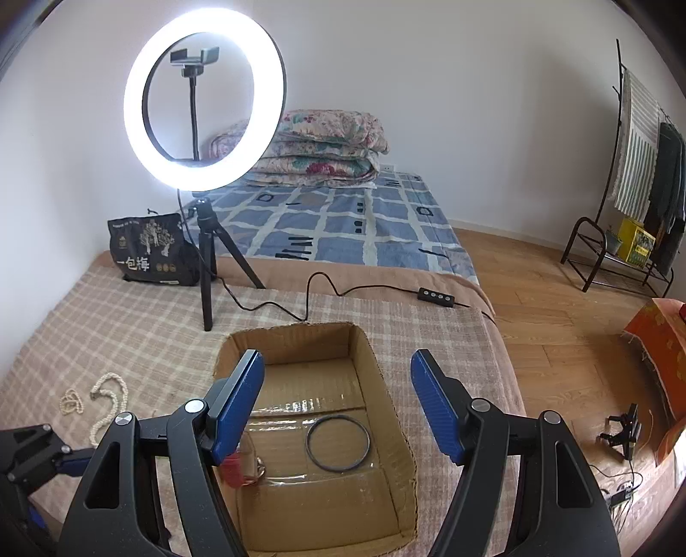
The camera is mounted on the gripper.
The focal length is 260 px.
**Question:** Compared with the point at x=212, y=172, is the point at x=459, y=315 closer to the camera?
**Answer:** Nope.

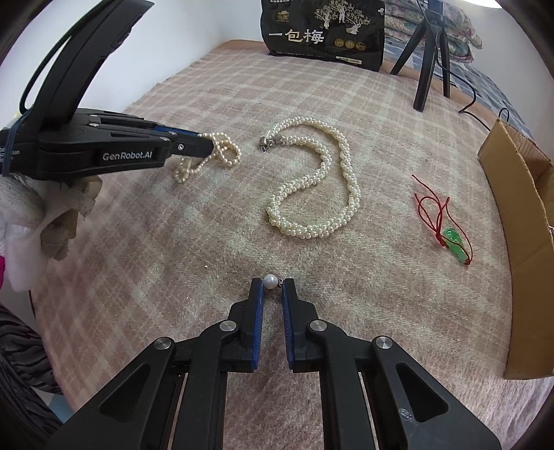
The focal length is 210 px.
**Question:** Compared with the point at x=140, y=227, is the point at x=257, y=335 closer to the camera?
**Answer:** Yep.

